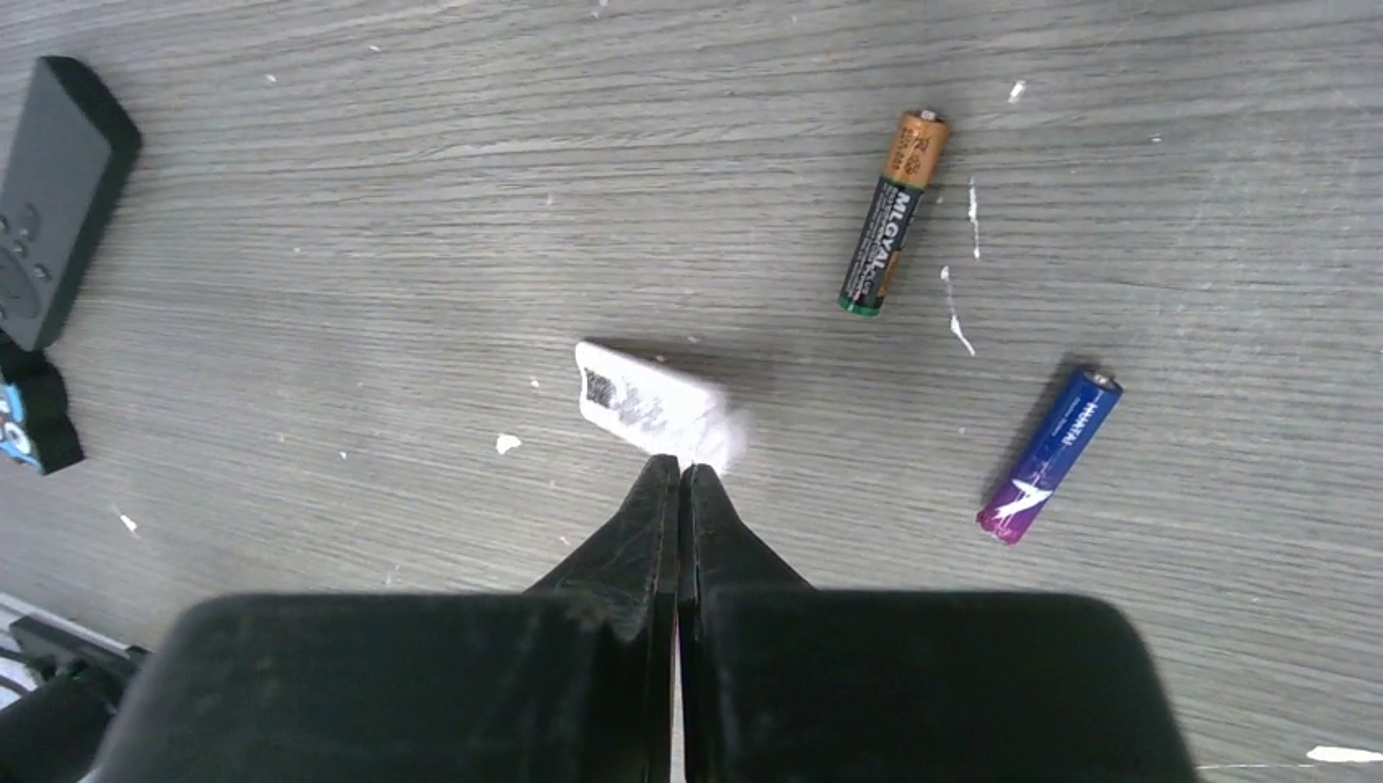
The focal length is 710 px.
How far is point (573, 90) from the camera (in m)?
0.17
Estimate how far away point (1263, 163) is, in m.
0.12
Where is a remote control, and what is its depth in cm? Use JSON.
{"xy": [74, 150], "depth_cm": 24.4}
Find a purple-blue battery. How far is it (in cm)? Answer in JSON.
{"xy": [1091, 392], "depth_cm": 14.1}
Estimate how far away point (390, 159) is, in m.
0.20
